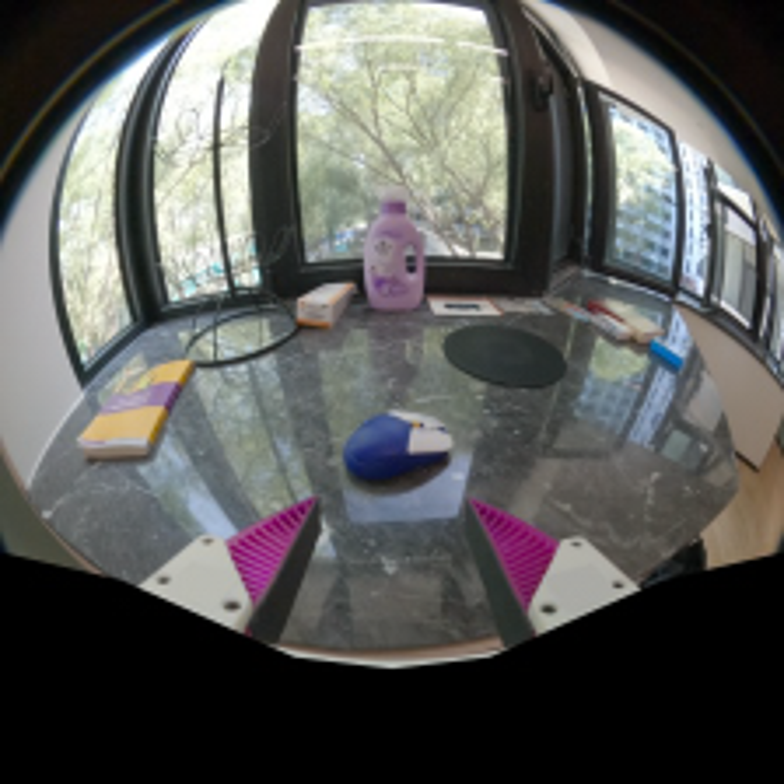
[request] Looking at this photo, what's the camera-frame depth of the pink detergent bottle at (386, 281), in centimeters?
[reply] Approx. 61 cm.
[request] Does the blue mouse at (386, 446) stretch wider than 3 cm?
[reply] Yes.
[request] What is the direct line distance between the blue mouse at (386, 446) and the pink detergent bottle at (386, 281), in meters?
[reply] Approx. 0.44 m.
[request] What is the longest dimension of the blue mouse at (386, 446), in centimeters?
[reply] Approx. 11 cm.
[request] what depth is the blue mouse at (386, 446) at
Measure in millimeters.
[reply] Approx. 274 mm.
